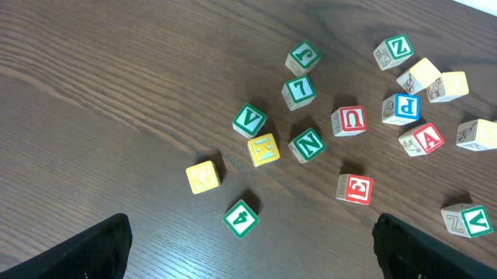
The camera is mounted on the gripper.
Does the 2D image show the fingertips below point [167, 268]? nope
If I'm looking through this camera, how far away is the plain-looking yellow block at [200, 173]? 0.282 m
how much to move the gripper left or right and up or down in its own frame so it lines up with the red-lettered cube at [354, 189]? 0.118 m right, 0.103 m down
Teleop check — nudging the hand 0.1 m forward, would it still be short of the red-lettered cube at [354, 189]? yep
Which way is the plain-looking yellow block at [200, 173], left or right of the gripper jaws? left
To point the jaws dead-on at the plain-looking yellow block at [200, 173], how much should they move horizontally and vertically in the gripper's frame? 0.055 m left, 0.085 m down
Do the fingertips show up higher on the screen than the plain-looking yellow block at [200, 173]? nope
